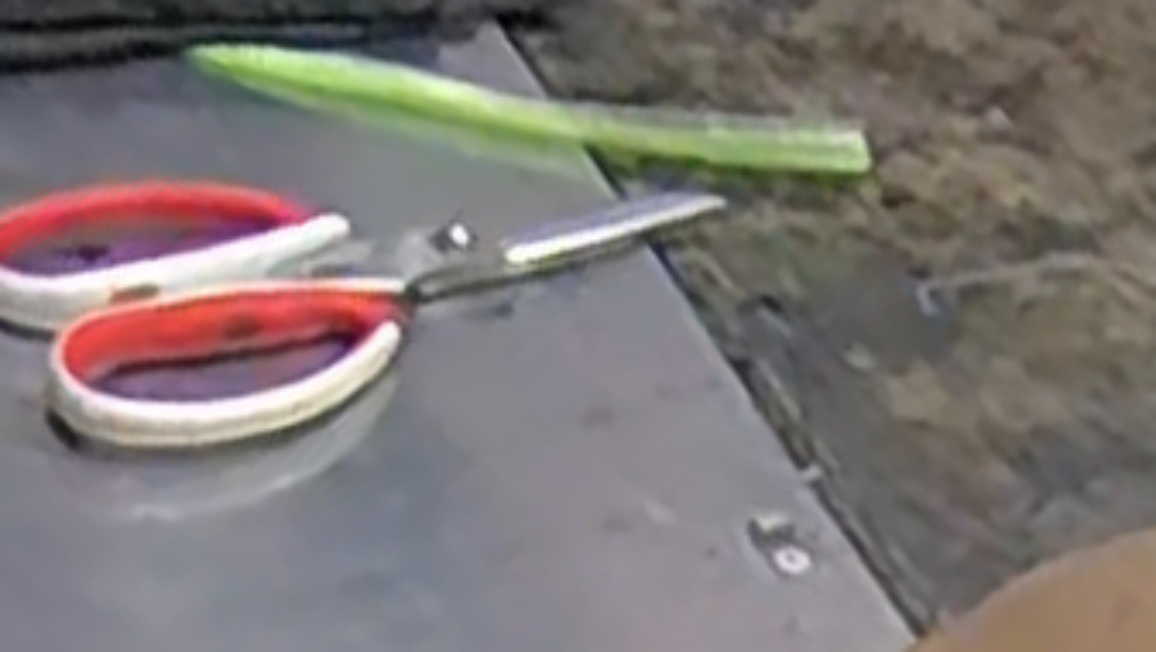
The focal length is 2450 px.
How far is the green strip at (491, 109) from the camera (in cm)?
74.7
